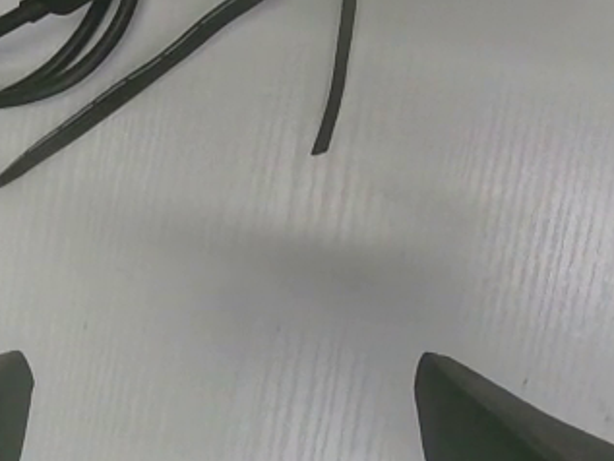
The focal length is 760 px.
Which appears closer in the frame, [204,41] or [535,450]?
[535,450]

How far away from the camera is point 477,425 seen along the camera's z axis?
4.51 inches

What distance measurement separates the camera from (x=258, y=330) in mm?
261

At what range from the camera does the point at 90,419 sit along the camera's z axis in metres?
0.271

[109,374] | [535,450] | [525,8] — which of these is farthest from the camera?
[109,374]

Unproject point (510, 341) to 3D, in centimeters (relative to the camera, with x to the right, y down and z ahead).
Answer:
(6.6, 3.6, 25.1)

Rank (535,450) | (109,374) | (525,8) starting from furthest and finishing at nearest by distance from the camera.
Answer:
(109,374) > (525,8) > (535,450)

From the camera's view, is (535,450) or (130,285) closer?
(535,450)

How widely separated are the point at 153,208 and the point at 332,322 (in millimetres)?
74

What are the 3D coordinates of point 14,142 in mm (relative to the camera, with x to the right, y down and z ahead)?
(-107, -33, 270)

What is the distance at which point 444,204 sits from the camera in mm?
252

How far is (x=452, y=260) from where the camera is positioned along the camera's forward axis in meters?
0.252

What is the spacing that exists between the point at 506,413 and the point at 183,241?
17.2 centimetres

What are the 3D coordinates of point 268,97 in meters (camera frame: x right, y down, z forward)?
(-0.013, -0.045, 0.258)

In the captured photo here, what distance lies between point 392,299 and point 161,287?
8.1 centimetres

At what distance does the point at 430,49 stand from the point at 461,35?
0.034ft

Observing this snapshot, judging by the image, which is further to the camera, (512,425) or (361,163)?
(361,163)

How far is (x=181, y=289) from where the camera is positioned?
264 mm

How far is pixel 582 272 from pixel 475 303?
3.4 cm

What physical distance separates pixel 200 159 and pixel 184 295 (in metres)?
0.048

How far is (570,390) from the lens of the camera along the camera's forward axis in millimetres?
249

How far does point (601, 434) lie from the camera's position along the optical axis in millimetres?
248

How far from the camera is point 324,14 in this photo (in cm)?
25.6
